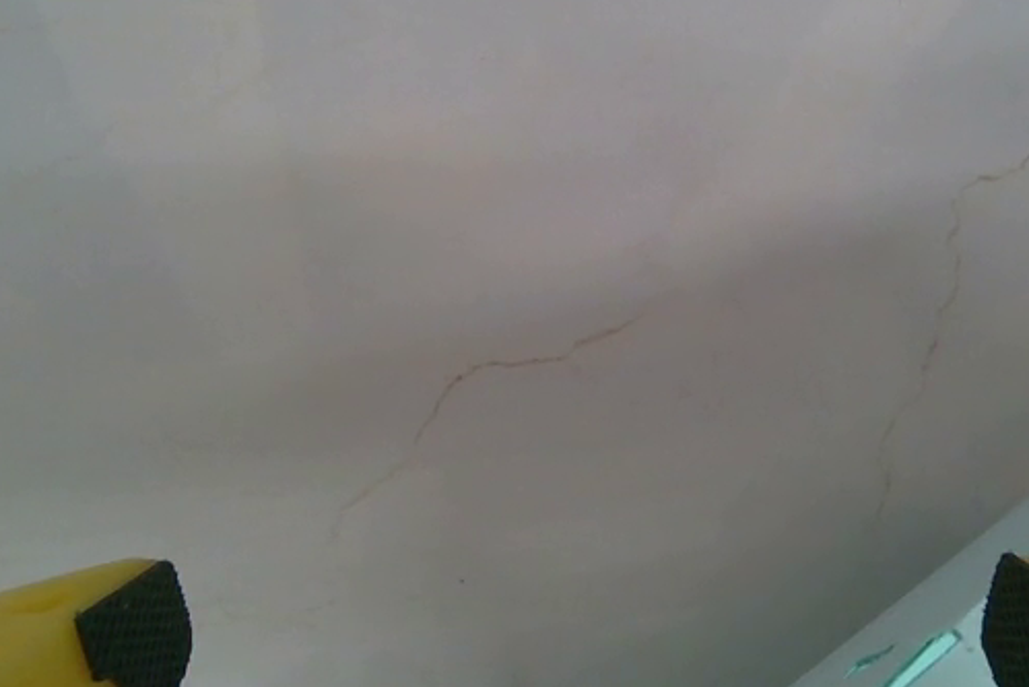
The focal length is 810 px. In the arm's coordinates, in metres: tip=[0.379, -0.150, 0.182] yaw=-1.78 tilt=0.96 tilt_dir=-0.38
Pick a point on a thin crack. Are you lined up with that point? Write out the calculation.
Thin crack: pixel (458, 380)
Spot straight below the gripper: (456, 677)
Offset right in the picture ≈ -0.006 m
Offset up in the picture ≈ 0.092 m
Picture right, in the arm's axes = (cos(yaw), sin(yaw)) = (cos(-1.78), sin(-1.78)) = (-0.208, -0.978)
Picture up, in the arm's axes = (-sin(yaw), cos(yaw)) = (0.978, -0.208)
Move = offset right · picture right + offset up · picture up = -0.006 · (-0.208, -0.978) + 0.092 · (0.978, -0.208) = (0.091, -0.013) m
Goal = tip + move = (0.379, -0.150) + (0.091, -0.013) = (0.470, -0.163) m
Distance to move = √(0.091² + (-0.013)²) = 0.092 m
Lined up (within 0.02 m)? 0.092 ≥ 0.02, so no
